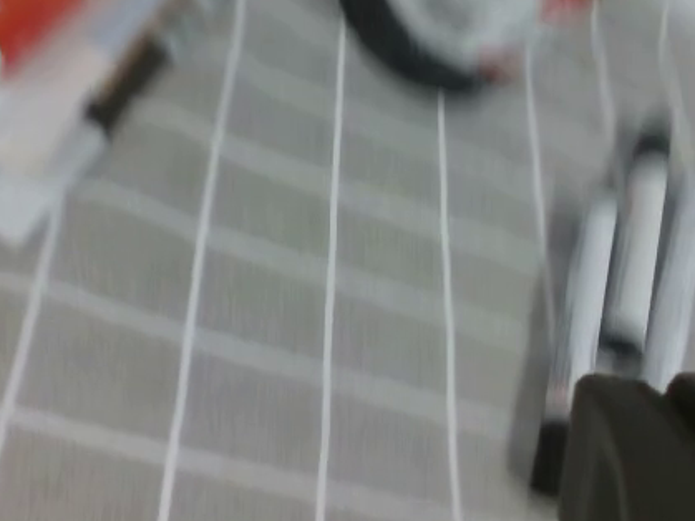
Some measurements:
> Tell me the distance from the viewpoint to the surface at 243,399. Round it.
The camera is 0.30 m from the surface at 243,399.
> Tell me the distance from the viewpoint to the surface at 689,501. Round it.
The camera is 0.08 m from the surface at 689,501.
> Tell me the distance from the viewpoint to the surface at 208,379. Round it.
The camera is 0.29 m from the surface at 208,379.
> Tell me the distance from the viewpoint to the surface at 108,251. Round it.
The camera is 0.30 m from the surface at 108,251.
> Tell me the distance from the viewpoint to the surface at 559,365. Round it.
The camera is 0.36 m from the surface at 559,365.
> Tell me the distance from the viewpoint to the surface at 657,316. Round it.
The camera is 0.40 m from the surface at 657,316.
